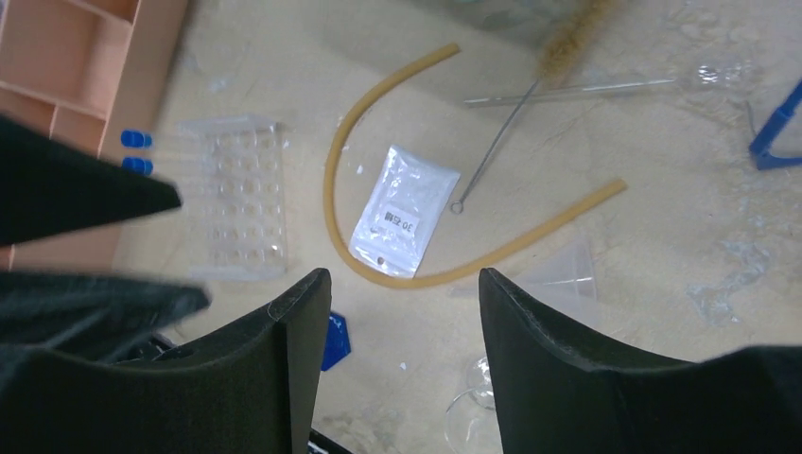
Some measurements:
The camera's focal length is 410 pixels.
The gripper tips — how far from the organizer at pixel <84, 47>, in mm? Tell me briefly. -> Estimated at 397mm.
